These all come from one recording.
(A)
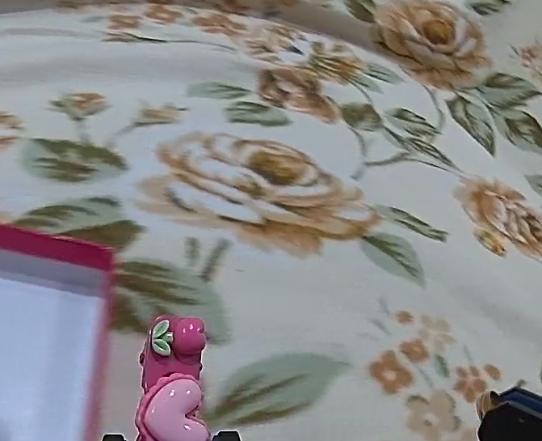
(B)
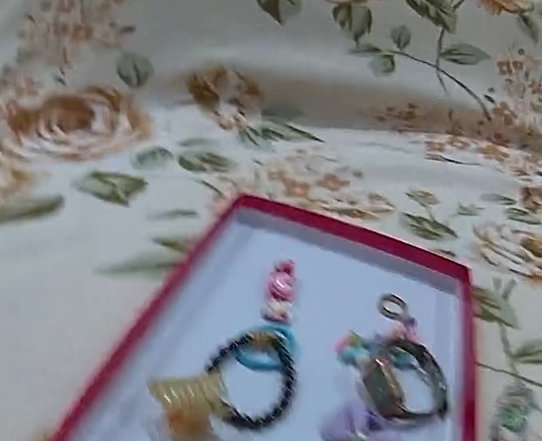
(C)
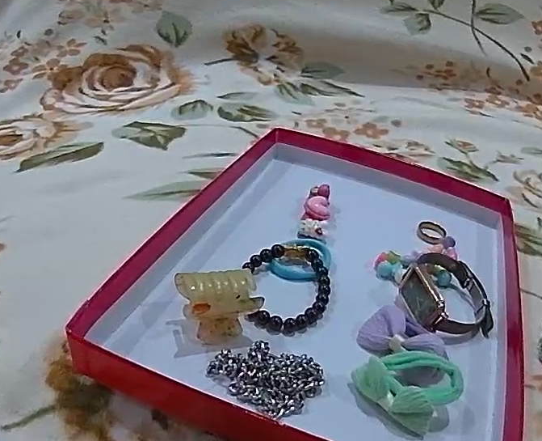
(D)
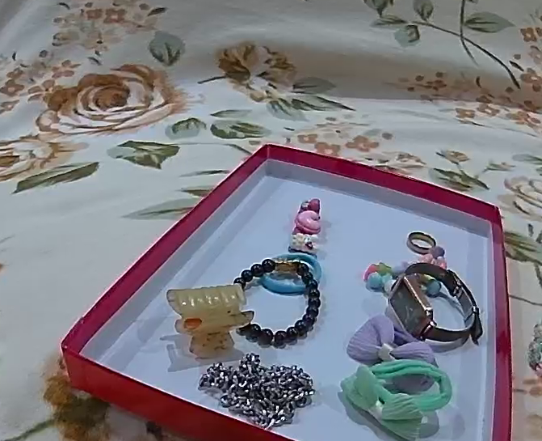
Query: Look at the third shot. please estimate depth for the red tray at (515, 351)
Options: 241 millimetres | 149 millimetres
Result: 241 millimetres
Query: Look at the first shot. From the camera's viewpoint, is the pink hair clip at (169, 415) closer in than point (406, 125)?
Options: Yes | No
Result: Yes
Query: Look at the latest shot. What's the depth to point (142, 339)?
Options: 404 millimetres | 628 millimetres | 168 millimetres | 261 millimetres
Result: 261 millimetres
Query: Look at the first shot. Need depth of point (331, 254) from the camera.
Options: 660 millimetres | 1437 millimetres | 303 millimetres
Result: 303 millimetres
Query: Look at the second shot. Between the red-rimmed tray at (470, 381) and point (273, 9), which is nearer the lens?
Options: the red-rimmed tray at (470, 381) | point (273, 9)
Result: the red-rimmed tray at (470, 381)
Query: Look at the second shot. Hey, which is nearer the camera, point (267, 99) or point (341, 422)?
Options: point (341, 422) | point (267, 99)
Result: point (341, 422)
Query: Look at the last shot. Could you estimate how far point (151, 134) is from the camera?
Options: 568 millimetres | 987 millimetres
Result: 568 millimetres
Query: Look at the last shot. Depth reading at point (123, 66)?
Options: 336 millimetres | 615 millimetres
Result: 615 millimetres
